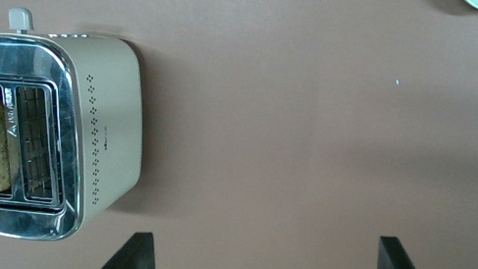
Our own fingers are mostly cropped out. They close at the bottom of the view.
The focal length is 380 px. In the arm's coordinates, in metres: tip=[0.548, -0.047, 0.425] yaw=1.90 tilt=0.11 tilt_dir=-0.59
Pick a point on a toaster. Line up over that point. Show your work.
Toaster: pixel (68, 88)
Where the gripper would land: (307, 111)
Error right in the picture ≈ -0.262 m
Error up in the picture ≈ 0.055 m
Picture right, in the arm's axes = (cos(yaw), sin(yaw)) = (cos(1.90), sin(1.90)) = (-0.323, 0.946)
Picture up, in the arm's axes = (-sin(yaw), cos(yaw)) = (-0.946, -0.323)
Move = error right × picture right + error up × picture up = -0.262 × (-0.323, 0.946) + 0.055 × (-0.946, -0.323) = (0.033, -0.266) m
Goal = tip + move = (0.548, -0.047) + (0.033, -0.266) = (0.581, -0.313) m
Length of the move = √(0.033² + (-0.266)²) = 0.268 m
Already lined up (within 0.02 m)? 0.268 ≥ 0.02, so no
